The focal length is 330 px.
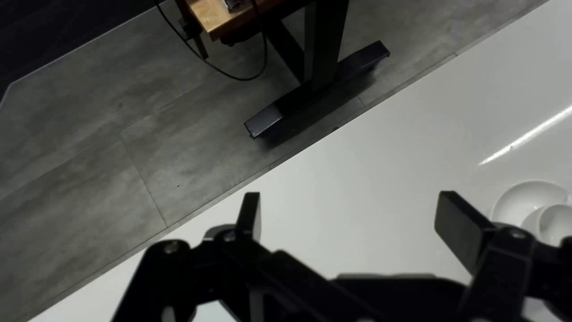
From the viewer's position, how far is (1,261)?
124.4 cm

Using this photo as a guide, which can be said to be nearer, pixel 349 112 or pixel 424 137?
pixel 424 137

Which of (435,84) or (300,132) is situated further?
(300,132)

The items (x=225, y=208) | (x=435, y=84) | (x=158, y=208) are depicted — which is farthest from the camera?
(x=158, y=208)

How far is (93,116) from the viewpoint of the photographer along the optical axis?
4.495ft

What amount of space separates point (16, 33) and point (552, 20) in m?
1.68

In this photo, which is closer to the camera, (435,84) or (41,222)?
(435,84)

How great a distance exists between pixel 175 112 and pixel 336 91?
2.177 ft

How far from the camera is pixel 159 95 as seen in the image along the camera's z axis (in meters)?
1.38

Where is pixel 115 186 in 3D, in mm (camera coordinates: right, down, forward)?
(-680, 94, 1289)

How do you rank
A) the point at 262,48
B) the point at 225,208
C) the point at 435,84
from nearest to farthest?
the point at 225,208, the point at 435,84, the point at 262,48

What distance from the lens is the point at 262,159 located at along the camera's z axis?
1289 mm

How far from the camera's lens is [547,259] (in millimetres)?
111

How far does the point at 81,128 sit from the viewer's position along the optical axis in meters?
1.36

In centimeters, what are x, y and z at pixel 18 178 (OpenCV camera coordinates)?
(-108.8, 6.3, 132.5)

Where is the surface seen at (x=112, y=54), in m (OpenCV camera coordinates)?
(-0.771, -0.474, 1.440)

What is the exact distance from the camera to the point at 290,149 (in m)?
1.30

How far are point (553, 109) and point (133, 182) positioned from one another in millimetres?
1293

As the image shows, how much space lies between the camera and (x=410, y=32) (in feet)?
4.67

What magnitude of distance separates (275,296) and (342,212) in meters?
0.32

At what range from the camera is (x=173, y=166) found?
1.30 meters

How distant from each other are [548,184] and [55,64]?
1762mm

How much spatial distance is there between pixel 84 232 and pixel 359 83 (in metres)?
1.24
